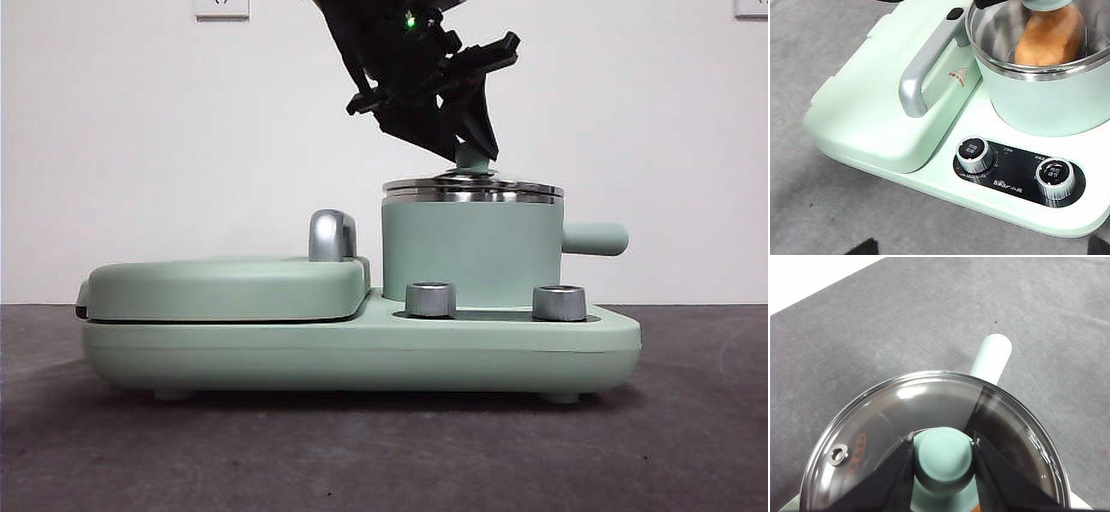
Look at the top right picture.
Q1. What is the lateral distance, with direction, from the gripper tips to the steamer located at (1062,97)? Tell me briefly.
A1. My estimate is 0.070 m to the right.

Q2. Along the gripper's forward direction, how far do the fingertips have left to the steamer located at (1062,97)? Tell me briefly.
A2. 0.234 m ahead.

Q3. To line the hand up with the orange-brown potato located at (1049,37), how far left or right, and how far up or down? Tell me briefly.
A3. Translate 0.060 m to the right and 0.045 m up.

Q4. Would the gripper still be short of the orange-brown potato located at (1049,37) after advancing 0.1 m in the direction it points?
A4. Yes

